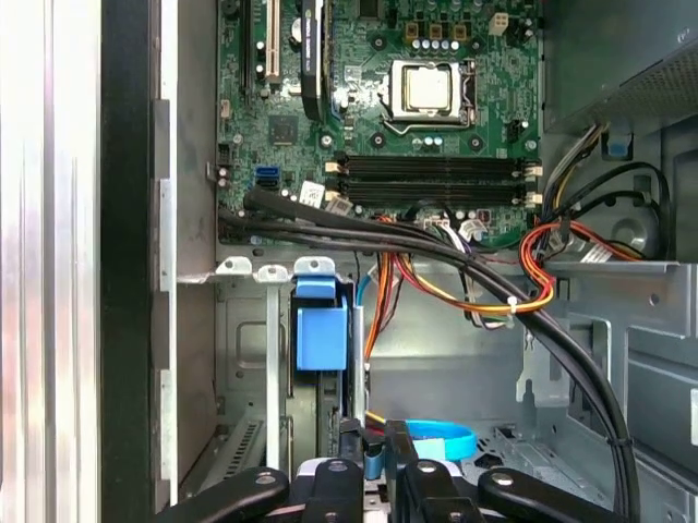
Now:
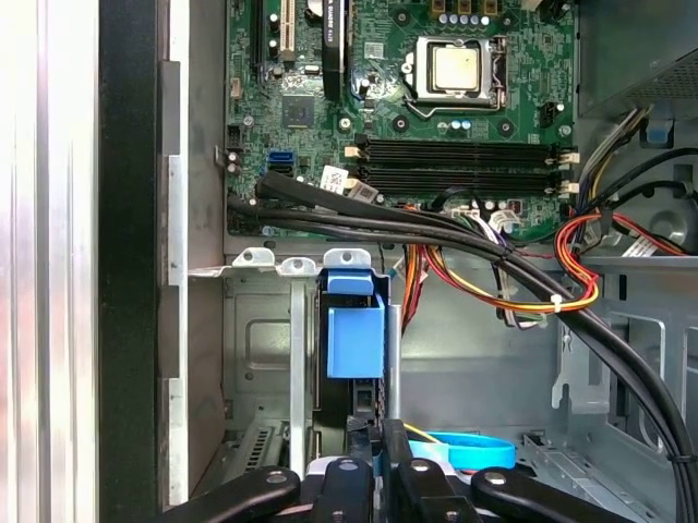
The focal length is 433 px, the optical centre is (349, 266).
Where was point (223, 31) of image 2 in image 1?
[214, 56]
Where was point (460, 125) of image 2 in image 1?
[433, 141]
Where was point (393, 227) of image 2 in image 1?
[366, 237]
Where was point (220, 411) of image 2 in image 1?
[212, 407]
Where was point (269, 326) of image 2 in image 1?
[259, 327]
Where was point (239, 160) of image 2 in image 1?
[229, 175]
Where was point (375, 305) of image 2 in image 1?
[340, 307]
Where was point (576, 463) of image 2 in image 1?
[542, 454]
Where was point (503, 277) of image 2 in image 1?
[469, 281]
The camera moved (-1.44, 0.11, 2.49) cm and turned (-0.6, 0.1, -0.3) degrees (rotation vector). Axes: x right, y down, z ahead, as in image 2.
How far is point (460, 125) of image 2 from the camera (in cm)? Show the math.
Same point in image 1: (433, 141)
Lens distortion: small
Corrected for the turn = (433, 141) rotated by (0.6, -0.1, 0.3) degrees = (433, 137)
Parallax in x = 433 − 460 = -27 px
Pixels from centre = 433 − 349 = 84 px
Depth = (focal length × move right − pixels from centre × move ahead) / parallax = (433 × (-1.44) − 84 × 2.49) / (-27) = (-623.52 − 209.16) / (-27) = -832.68 / (-27) = 30.8 cm
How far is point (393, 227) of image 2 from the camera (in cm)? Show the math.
Same point in image 1: (366, 237)
Lens distortion: small
Corrected for the turn = (366, 237) rotated by (0.6, -0.1, 0.3) degrees = (365, 233)
Parallax in x = 365 − 393 = -28 px
Pixels from centre = 365 − 349 = 16 px
Depth = (focal length × move right − pixels from centre × move ahead) / parallax = (433 × (-1.44) − 16 × 2.49) / (-28) = (-623.52 − 39.84) / (-28) = -663.36 / (-28) = 23.7 cm
